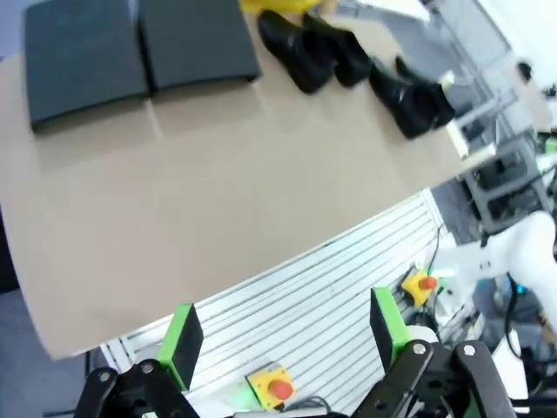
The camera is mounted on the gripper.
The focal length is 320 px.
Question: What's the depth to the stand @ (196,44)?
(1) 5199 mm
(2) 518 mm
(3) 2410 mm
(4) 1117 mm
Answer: 2

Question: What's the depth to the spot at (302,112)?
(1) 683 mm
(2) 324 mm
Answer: 1

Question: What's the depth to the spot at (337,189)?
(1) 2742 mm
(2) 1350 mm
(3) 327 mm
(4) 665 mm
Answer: 4

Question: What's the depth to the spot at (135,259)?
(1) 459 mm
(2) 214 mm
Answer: 1

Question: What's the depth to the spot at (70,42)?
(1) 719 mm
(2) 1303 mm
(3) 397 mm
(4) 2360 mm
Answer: 3

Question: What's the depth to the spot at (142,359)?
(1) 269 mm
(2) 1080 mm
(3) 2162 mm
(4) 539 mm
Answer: 4

